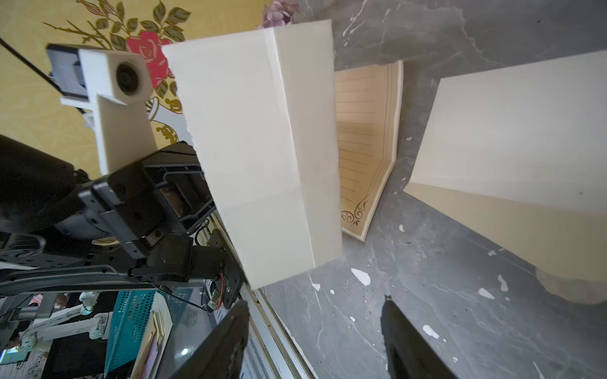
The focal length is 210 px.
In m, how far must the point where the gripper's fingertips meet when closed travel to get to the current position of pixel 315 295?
0.199

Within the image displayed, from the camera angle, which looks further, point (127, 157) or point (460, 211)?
point (460, 211)

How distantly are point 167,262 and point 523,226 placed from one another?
0.462 meters

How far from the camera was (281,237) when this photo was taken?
0.434 feet

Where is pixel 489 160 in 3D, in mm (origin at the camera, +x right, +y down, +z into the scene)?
(155, -25, 184)

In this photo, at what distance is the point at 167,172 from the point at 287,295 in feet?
0.775

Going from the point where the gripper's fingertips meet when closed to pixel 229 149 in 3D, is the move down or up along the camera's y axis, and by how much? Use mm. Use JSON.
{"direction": "up", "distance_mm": 70}

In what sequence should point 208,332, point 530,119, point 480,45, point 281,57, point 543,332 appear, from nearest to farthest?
point 281,57
point 543,332
point 530,119
point 480,45
point 208,332

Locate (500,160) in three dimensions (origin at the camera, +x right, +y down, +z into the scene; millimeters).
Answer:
(160, -24, 178)

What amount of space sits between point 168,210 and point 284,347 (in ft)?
0.789

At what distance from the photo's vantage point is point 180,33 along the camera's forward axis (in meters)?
0.548

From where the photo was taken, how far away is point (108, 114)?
0.135 m

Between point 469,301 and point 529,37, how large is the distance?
0.717 feet

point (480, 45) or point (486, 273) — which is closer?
point (486, 273)

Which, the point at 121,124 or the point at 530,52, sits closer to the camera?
the point at 121,124

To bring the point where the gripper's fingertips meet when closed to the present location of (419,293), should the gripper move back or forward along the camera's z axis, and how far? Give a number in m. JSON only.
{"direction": "forward", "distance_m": 0.101}

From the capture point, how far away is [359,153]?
284 mm

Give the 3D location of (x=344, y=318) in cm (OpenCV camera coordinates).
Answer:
(3.9, 13.5, 24.2)

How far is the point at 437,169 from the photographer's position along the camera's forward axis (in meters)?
0.211

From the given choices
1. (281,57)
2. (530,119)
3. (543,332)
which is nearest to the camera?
(281,57)

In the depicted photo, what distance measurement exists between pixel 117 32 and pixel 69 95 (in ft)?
1.680

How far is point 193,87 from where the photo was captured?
0.092 m

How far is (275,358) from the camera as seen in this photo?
29.6cm

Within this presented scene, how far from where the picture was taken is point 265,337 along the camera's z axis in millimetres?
322

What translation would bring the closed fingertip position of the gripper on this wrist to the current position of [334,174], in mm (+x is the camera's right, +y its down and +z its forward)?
(14, -60, 31)

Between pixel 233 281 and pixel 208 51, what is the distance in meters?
0.401

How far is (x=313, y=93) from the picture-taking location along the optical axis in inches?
4.15
